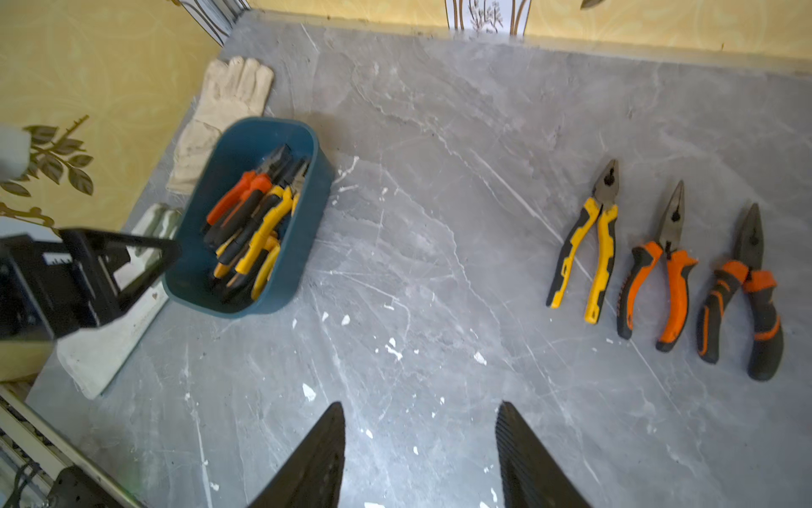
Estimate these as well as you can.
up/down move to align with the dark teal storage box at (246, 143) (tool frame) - up: 4.0 centimeters
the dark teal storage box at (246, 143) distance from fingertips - 43.0 centimeters
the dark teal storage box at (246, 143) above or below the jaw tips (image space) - above
